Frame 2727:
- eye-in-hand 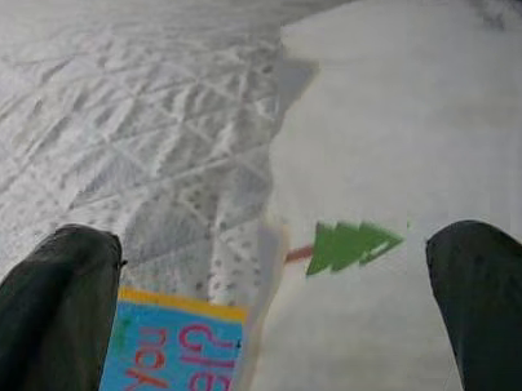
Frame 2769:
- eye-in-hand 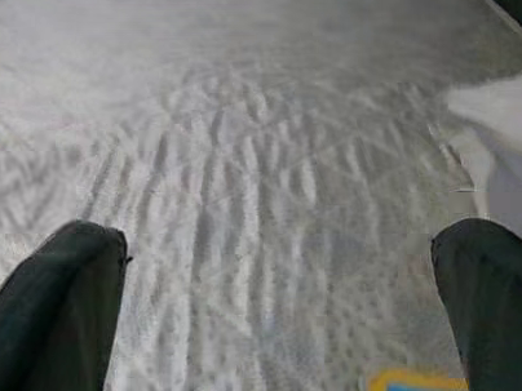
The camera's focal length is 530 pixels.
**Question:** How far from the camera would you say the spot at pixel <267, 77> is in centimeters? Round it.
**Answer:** around 91 cm

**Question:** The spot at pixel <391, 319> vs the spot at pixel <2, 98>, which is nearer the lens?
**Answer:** the spot at pixel <391, 319>

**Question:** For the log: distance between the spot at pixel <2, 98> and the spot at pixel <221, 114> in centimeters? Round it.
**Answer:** around 36 cm

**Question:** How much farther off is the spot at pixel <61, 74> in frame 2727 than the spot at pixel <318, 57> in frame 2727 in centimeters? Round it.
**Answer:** around 28 cm

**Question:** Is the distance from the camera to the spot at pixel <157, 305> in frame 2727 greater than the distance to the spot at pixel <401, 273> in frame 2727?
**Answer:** yes

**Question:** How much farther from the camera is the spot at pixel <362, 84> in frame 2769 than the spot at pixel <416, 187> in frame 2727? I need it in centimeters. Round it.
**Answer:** 63 cm

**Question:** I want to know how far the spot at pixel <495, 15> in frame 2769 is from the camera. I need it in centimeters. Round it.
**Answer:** around 118 cm

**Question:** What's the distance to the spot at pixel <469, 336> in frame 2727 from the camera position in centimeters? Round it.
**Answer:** around 9 cm

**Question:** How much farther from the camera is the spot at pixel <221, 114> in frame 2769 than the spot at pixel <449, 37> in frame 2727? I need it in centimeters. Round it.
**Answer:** 41 cm

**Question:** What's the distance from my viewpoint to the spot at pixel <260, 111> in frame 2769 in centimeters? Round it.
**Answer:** around 82 cm

